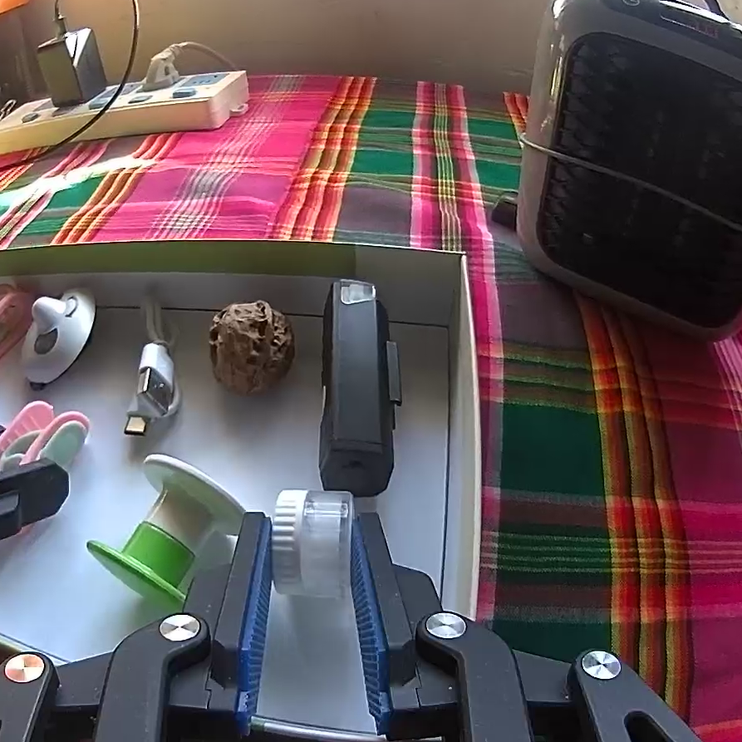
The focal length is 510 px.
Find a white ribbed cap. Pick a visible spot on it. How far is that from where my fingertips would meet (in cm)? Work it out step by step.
Where the fingertips would meet: at (310, 541), depth ≈ 12.9 cm
White ribbed cap: at (312, 542), depth ≈ 11.6 cm
Forward = object depth - fingertip depth = 11.6 - 12.9 = -1.3 cm
Right of the fingertips ≈ 0.0 cm
Down from the fingertips ≈ -0.4 cm
Total distance = √(forward² + right² + down²) = √((-1.3)² + 0.0² + (-0.4)²) = 1.4 cm
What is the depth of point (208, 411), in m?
0.17
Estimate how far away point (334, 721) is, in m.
0.11
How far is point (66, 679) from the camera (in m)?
0.07
